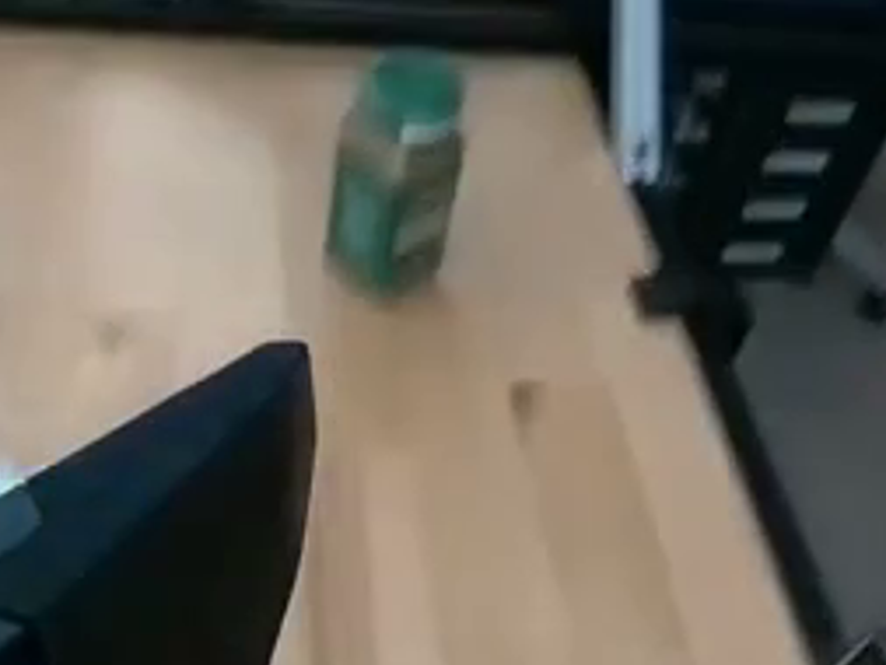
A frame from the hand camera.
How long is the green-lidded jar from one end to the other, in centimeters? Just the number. 11.0
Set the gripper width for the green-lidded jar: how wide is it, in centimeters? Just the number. 5.2
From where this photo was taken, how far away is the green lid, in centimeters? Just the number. 48.6
